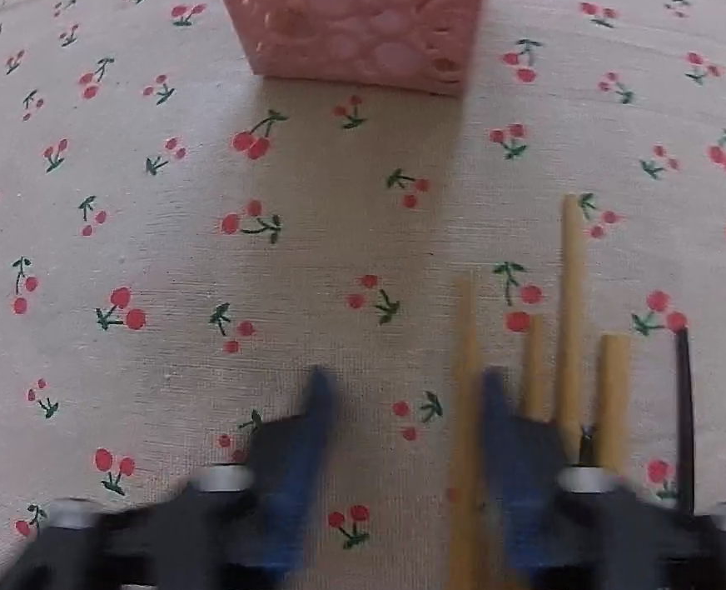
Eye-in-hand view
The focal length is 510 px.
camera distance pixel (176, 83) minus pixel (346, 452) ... 3 cm
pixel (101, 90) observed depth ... 16 cm
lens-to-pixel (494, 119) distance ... 14 cm
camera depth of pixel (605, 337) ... 12 cm
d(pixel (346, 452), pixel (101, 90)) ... 15 cm
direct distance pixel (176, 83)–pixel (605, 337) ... 15 cm
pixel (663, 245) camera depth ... 13 cm
